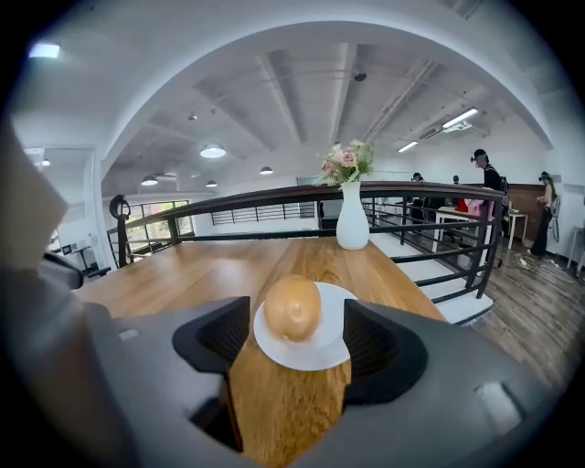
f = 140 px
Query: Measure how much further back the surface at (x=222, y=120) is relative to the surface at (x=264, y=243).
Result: roughly 2.42m
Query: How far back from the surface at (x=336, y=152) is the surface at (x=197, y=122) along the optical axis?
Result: roughly 2.41m
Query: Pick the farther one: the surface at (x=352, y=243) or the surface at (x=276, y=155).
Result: the surface at (x=276, y=155)
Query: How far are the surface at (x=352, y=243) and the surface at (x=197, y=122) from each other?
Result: roughly 4.77m
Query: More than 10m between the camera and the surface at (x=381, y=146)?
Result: no
